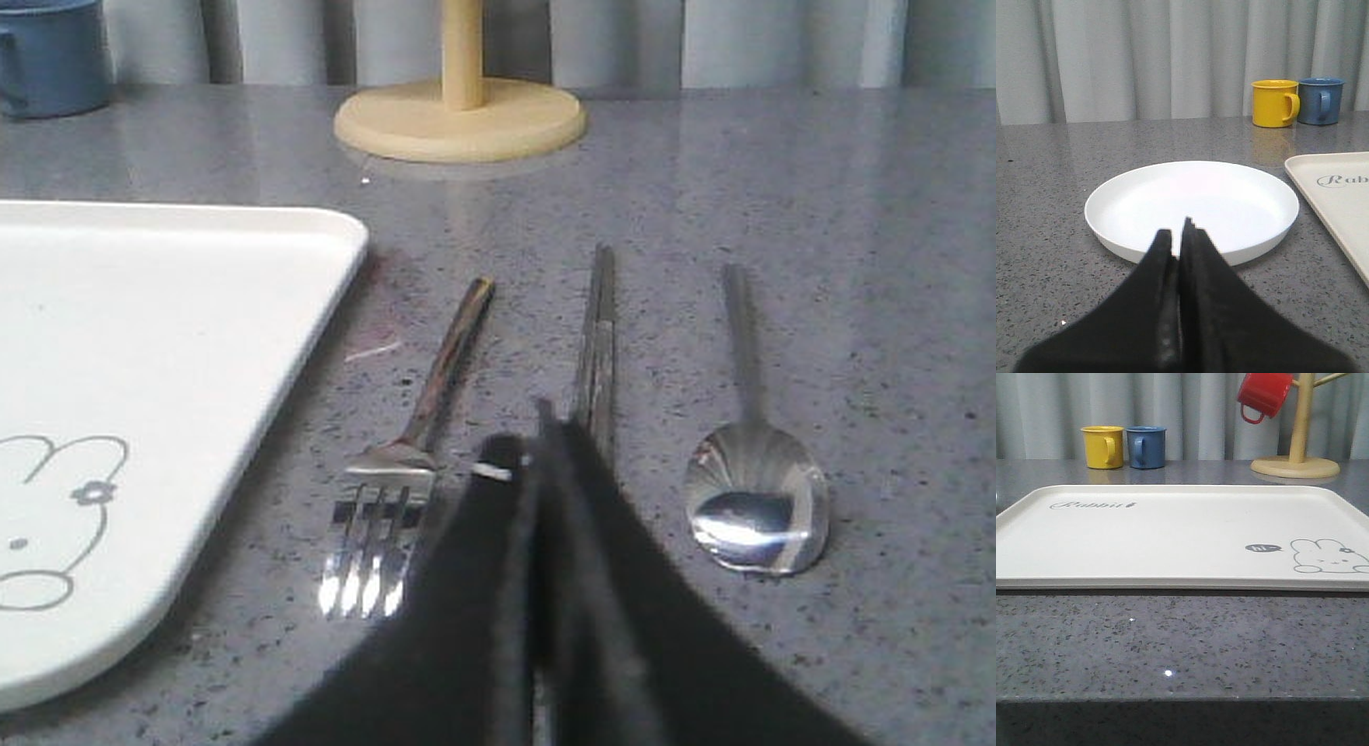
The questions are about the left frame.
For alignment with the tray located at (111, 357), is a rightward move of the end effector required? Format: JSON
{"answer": false}
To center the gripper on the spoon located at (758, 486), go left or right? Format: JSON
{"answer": "right"}
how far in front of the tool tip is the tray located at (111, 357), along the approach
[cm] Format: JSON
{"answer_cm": 21.3}
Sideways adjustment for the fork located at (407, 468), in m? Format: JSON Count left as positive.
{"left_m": 0.035}
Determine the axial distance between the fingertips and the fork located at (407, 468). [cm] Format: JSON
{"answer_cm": 14.1}
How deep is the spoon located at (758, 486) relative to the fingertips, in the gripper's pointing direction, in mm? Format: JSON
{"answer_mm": 133}
